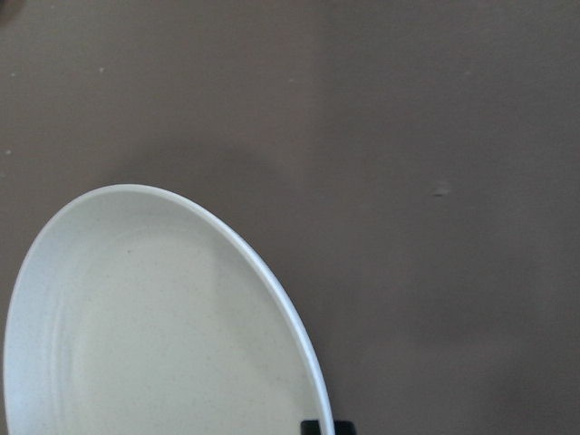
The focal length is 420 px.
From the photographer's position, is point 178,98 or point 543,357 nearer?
point 543,357

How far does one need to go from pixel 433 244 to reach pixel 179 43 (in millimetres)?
167

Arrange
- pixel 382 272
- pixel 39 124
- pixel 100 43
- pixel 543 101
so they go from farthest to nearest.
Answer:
pixel 39 124
pixel 100 43
pixel 382 272
pixel 543 101

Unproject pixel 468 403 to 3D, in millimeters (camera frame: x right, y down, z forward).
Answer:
(76, 81, 180)

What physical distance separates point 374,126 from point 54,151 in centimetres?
20.4

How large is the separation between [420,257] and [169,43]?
0.172 metres

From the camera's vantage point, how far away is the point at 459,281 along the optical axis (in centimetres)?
17.9

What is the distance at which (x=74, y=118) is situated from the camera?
259 mm

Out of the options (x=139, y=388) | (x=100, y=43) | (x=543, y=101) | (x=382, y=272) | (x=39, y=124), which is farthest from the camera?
(x=39, y=124)

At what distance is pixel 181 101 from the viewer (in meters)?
0.228

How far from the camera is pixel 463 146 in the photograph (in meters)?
0.175

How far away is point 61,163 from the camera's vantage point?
10.45 inches

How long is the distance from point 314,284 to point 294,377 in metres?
0.045

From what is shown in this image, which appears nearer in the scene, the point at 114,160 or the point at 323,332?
the point at 323,332

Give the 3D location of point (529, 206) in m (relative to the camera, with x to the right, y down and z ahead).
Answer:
(0.095, -0.004, 0.167)

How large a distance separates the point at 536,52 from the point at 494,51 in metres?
0.015

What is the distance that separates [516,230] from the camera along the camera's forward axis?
16.9 centimetres

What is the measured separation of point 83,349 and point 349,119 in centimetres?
19.1

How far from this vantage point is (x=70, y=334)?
23.6 cm

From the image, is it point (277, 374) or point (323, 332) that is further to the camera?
point (323, 332)

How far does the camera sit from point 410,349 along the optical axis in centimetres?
18.8

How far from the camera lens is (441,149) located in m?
0.179

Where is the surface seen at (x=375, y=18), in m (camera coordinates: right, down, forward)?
(0.038, -0.088, 0.186)
